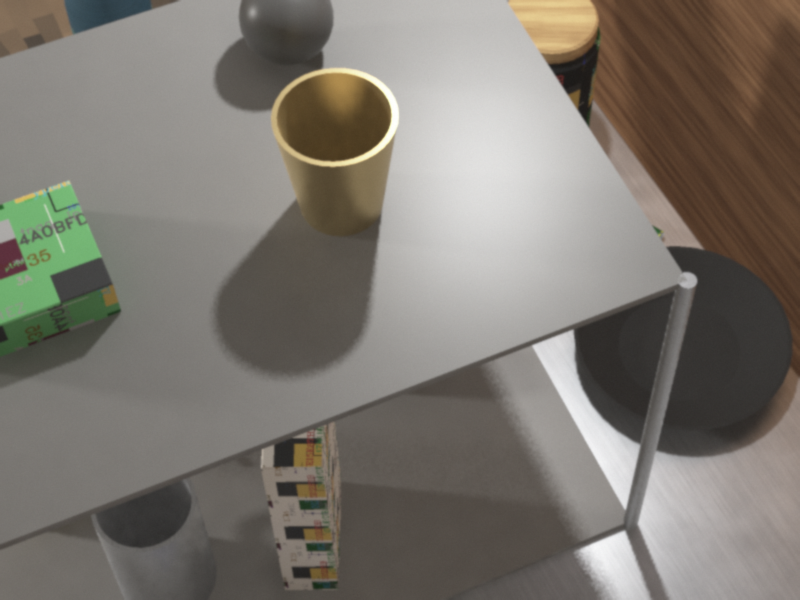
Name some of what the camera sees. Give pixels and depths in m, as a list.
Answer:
- plate (714, 352): 1.208 m
- cup (335, 133): 0.897 m

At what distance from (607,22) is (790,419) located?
0.553m

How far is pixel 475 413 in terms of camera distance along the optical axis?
3.873 ft

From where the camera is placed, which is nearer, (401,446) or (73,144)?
(73,144)

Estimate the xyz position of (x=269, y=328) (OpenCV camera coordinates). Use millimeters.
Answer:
(-71, 15, 865)

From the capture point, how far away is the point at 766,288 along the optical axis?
3.989ft

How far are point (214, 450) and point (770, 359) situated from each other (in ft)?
1.717

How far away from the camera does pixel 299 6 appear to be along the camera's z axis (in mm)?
925

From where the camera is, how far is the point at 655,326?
4.008 feet

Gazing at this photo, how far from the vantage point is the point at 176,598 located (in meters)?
1.068

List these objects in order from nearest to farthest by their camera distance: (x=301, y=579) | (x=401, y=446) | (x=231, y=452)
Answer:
(x=231, y=452) → (x=301, y=579) → (x=401, y=446)

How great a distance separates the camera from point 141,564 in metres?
1.016

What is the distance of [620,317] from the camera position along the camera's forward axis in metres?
1.224

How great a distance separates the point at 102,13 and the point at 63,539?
1.329ft

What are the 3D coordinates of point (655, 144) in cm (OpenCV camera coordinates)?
(25.6, -15.6, 159.4)

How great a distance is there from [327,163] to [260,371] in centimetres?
11.7

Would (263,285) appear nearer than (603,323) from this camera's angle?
Yes

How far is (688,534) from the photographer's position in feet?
3.707
